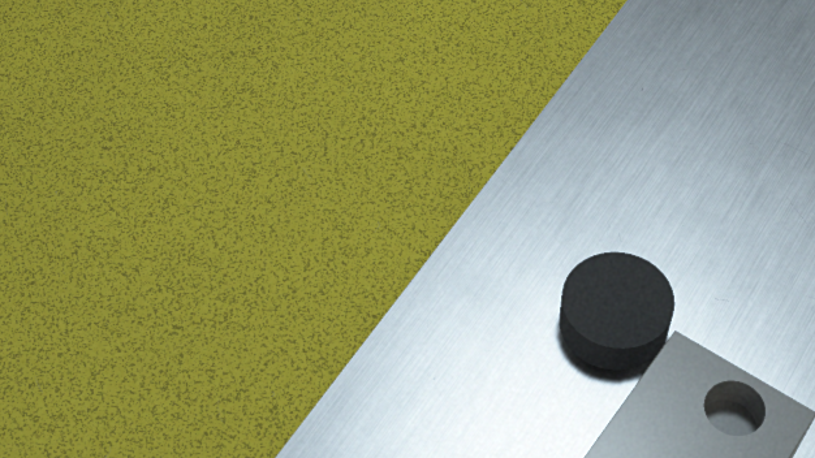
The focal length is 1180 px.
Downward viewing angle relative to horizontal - 55°
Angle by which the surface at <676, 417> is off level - 0°
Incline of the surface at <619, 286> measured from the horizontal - 0°
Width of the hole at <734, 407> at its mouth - 0.9 inches
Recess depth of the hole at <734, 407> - 0.7 inches
